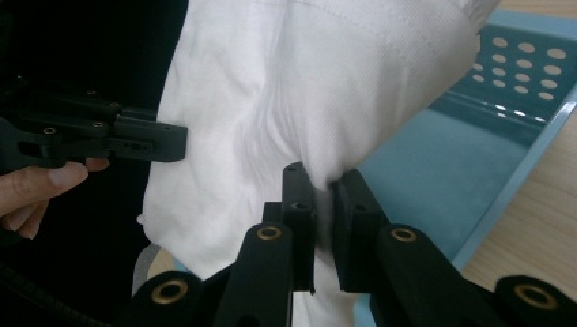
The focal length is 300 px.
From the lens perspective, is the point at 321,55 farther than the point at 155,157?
No

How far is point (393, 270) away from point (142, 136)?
0.535 feet

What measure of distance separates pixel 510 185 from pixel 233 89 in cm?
15.7

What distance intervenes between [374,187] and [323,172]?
0.196 metres

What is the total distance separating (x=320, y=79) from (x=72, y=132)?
13.7 cm

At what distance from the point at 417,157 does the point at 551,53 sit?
0.117 meters

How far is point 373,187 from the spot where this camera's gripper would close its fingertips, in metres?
0.178

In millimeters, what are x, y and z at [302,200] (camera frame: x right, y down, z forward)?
(4, 10, 79)

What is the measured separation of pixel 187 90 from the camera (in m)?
0.181

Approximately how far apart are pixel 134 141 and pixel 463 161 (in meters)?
0.245

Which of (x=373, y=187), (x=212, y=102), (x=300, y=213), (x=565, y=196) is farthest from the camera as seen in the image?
(x=373, y=187)

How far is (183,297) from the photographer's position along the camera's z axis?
5.2 cm

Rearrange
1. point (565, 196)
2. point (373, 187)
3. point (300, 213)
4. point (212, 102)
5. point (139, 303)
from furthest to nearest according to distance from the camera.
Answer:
point (373, 187)
point (565, 196)
point (212, 102)
point (300, 213)
point (139, 303)

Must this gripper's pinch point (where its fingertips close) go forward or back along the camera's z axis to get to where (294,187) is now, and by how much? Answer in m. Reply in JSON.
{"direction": "back", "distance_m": 0.025}

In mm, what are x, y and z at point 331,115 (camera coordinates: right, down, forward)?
(13, -14, 88)

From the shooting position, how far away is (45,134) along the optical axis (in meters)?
0.139

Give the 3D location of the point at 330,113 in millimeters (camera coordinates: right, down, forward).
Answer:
(12, -15, 88)

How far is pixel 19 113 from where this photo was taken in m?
0.157

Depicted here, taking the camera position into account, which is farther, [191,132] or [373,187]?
[373,187]

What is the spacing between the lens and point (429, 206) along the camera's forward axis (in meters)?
0.247

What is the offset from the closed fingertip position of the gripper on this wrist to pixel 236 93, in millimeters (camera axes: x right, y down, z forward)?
(-39, -47, 59)

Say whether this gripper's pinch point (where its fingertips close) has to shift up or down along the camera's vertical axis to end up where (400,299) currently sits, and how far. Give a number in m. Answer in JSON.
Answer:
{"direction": "down", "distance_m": 0.019}

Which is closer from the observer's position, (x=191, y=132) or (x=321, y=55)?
(x=321, y=55)

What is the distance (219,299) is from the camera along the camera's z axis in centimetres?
6.2

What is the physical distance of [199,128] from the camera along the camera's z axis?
185mm

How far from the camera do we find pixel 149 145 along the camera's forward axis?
0.582ft

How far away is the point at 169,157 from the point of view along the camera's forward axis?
187 millimetres
